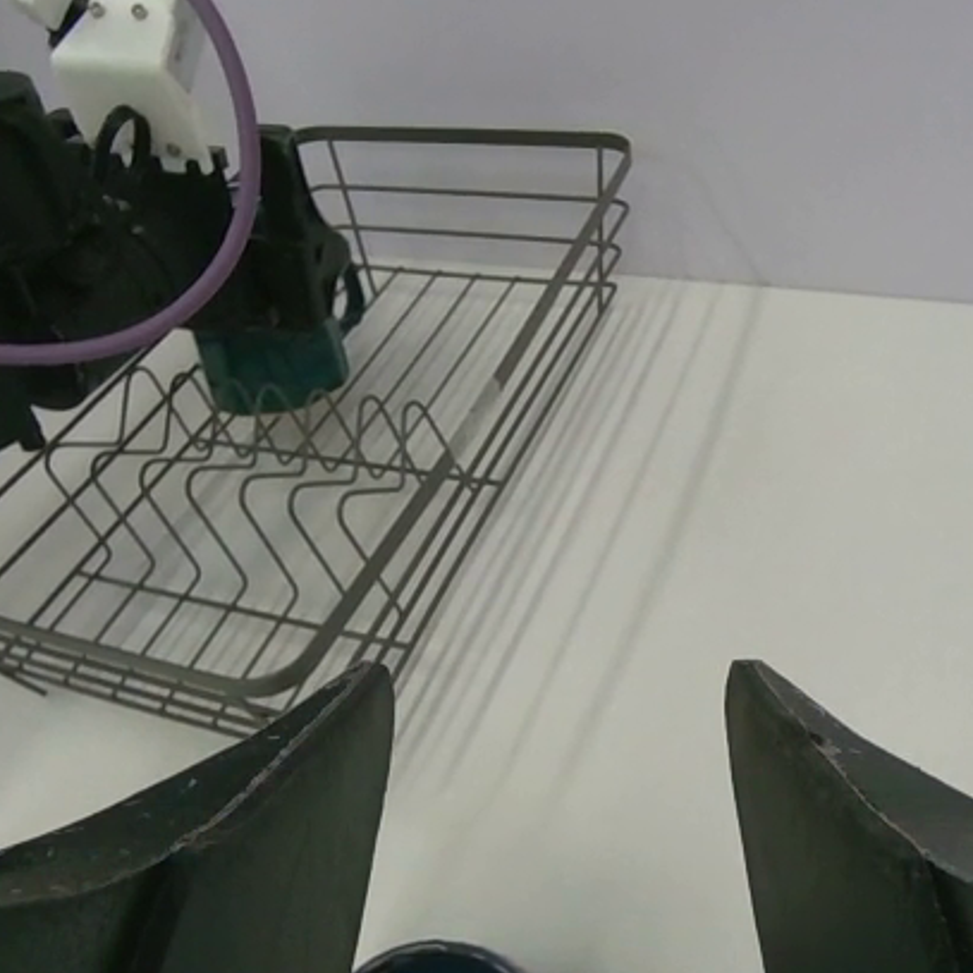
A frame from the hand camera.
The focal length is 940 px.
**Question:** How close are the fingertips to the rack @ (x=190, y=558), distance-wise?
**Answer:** 16.0 in

